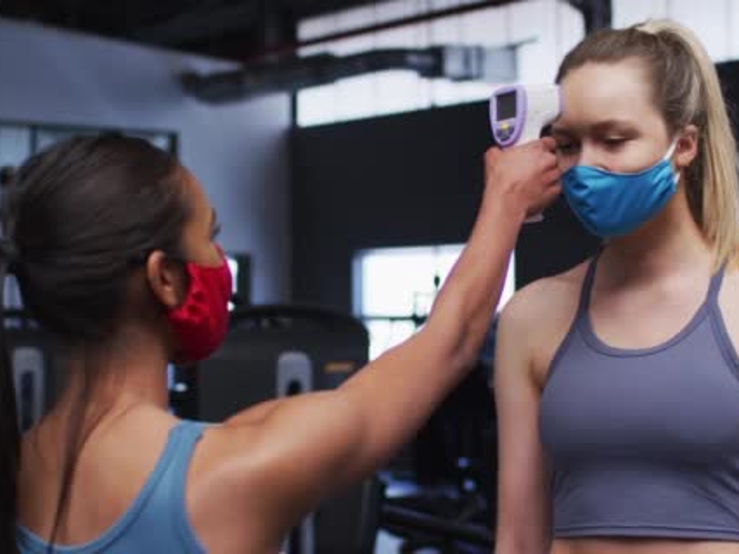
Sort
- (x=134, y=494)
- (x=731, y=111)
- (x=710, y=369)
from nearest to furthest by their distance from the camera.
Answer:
(x=134, y=494) < (x=710, y=369) < (x=731, y=111)

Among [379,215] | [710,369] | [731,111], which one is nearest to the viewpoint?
[710,369]

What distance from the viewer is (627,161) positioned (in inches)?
54.6

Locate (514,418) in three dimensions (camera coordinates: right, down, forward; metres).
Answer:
(0.19, 0.19, 1.54)

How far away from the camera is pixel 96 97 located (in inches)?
408

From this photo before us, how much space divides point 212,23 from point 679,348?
12.0m

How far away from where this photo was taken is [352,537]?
2596mm

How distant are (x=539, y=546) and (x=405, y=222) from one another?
882cm

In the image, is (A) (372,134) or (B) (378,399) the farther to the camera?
(A) (372,134)

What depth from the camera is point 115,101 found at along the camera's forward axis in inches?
414

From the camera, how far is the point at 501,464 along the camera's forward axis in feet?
5.12

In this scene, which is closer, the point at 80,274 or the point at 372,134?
the point at 80,274

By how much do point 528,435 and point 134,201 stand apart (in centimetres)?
69

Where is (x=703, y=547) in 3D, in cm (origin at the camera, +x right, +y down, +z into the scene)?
(39, 32, 136)

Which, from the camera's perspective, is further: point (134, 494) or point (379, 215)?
point (379, 215)

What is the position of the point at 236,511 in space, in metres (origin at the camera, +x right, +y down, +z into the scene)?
(-0.11, 0.20, 1.01)

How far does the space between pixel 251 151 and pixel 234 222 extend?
0.76 meters

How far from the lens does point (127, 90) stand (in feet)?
34.8

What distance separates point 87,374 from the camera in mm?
1098

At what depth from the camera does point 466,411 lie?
6429 mm

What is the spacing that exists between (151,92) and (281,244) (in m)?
1.92

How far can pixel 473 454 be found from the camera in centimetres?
637

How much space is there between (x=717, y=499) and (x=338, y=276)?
965 centimetres
